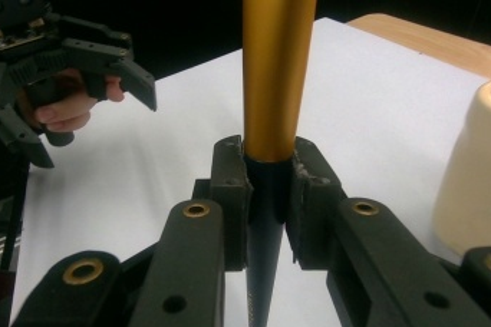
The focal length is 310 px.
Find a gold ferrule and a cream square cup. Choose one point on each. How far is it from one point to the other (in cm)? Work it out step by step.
Gold ferrule: pixel (279, 19), depth ≈ 6.9 cm
Cream square cup: pixel (490, 197), depth ≈ 15.6 cm
Offset in the image plane ≈ 12.7 cm
Depth offset = 15.6 - 6.9 = 8.7 cm
Straight-line distance = √(offset in the image plane² + depth offset²) = √(12.7² + 8.7²) = 15.4 cm
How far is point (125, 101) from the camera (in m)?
0.454
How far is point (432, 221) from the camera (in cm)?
20.9
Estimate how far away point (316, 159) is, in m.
0.095
